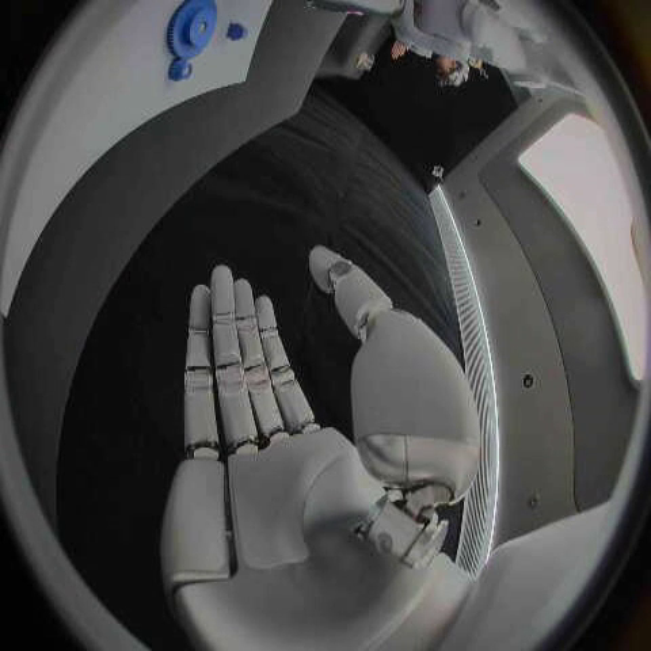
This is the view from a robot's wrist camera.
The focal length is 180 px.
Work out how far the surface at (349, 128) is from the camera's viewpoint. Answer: 158.0 cm
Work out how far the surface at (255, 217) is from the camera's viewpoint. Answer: 67.9 cm
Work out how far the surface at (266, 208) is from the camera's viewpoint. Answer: 72.4 cm
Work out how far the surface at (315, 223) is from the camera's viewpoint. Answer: 86.4 cm
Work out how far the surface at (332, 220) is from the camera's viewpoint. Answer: 94.9 cm
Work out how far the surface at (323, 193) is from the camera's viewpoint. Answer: 97.4 cm
